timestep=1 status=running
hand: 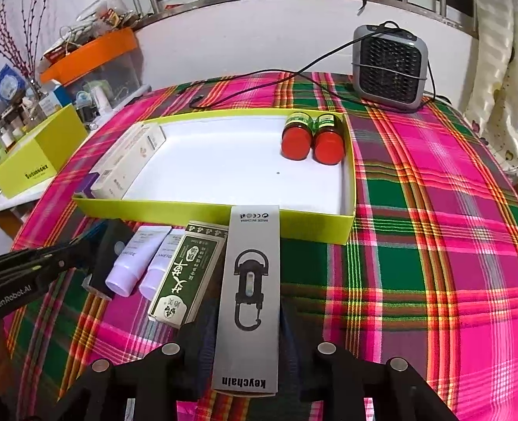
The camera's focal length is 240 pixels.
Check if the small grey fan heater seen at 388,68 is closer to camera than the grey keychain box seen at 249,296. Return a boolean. False
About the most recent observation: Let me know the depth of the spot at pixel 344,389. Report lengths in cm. 5.2 cm
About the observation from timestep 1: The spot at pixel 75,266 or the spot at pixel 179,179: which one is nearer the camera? The spot at pixel 75,266
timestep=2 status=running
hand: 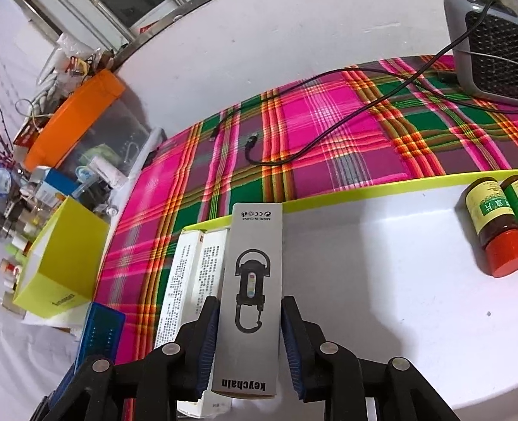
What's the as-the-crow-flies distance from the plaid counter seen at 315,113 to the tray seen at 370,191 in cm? 16.6 cm
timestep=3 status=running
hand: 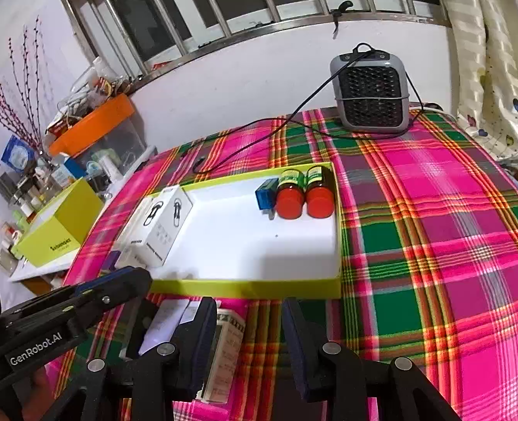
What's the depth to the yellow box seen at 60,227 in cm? 36.7 cm
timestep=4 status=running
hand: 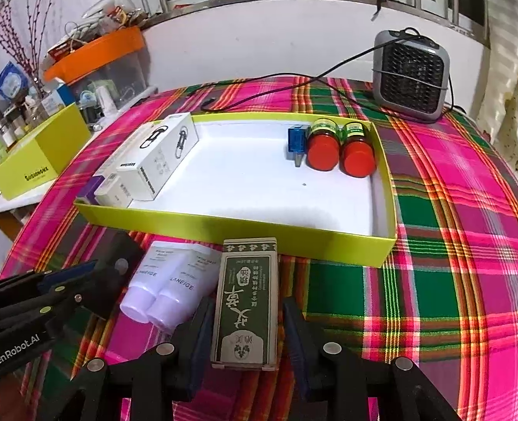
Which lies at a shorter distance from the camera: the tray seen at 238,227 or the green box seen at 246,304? The green box
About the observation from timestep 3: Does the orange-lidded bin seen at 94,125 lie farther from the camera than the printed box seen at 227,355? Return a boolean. True
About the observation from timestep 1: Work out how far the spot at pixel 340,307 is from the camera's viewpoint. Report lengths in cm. 13.9 cm
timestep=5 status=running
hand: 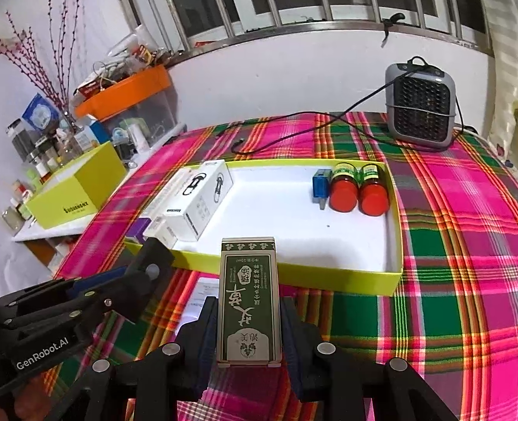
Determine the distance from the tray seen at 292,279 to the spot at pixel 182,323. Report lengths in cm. 10.5 cm
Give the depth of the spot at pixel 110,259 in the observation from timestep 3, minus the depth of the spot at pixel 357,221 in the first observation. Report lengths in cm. 7.2 cm
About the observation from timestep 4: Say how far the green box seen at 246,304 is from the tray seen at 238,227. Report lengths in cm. 5.4 cm
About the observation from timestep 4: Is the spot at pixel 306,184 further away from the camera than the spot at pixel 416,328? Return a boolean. True
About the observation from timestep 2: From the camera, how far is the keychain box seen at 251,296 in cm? 11.0 cm
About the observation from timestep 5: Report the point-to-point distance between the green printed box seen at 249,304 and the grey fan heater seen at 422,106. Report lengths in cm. 37.1 cm
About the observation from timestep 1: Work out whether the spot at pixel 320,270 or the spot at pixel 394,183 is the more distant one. The spot at pixel 394,183
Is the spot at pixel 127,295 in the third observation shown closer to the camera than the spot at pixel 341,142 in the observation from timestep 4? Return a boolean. True
